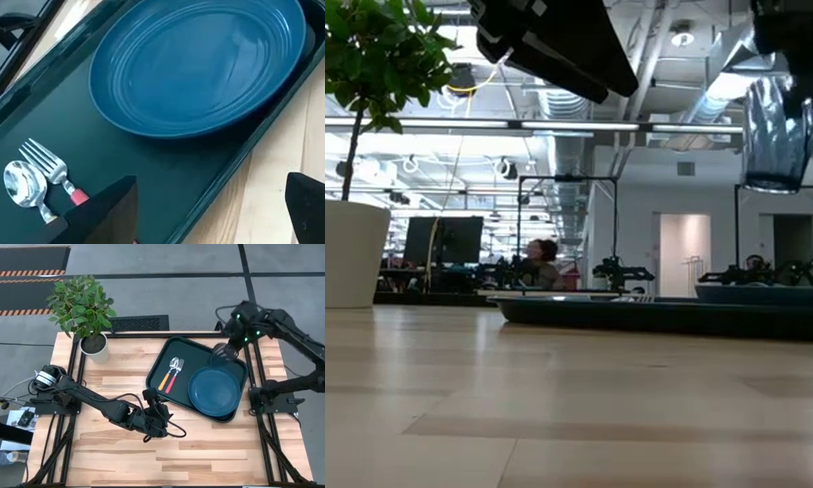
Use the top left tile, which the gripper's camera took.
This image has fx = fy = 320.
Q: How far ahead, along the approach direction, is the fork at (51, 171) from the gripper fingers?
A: 22.5 centimeters.
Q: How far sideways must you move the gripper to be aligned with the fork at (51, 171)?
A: Left by 15.7 centimeters.
